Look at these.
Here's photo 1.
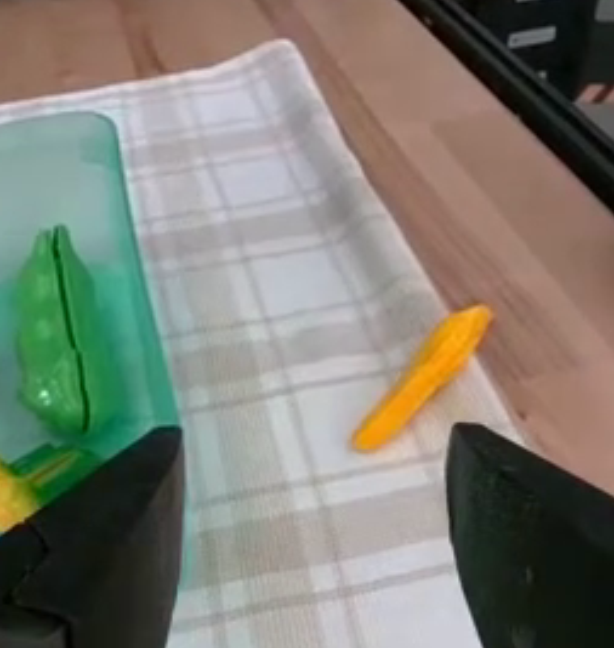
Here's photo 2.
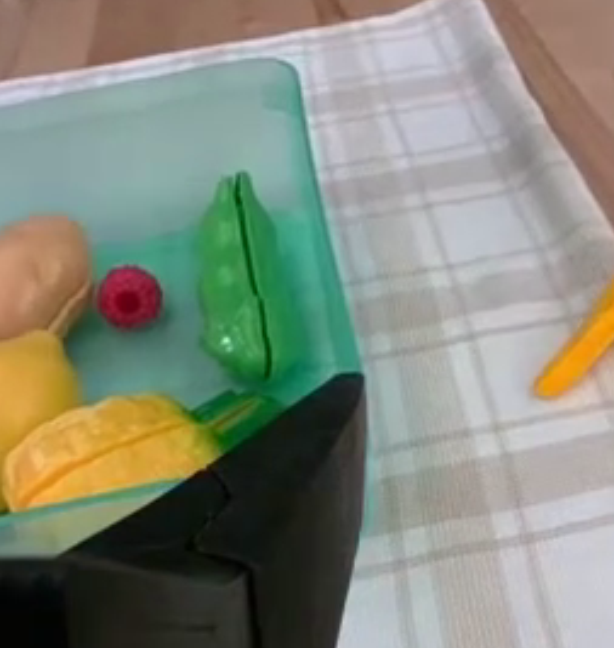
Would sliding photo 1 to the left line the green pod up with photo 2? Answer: no
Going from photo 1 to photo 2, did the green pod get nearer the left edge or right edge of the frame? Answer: right edge
